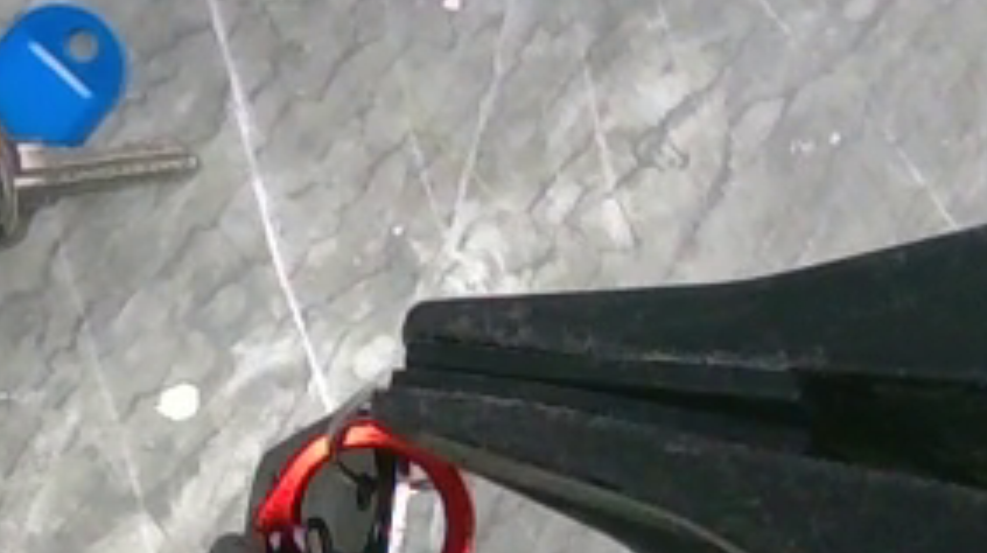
If you subtract the horizontal image position of the blue key tag located at column 50, row 82 from that of the red clip, measured from the left edge, is the result positive?

Yes.

Comparing closeness to the camera, which of these claims is a mistake: the red clip is nearer or the blue key tag located at column 50, row 82 is nearer?

The blue key tag is nearer.

Sweeping across the image from its right edge, which of the blue key tag located at column 50, row 82 or the red clip would the gripper draw level with first?

The red clip.

Moving your eyes upward from the bottom of the picture, which do you hit first: the red clip or the blue key tag located at column 50, row 82?

The red clip.

To get the red clip sharp after focusing on the blue key tag located at column 50, row 82, would the focus have to move closer in?

Yes.

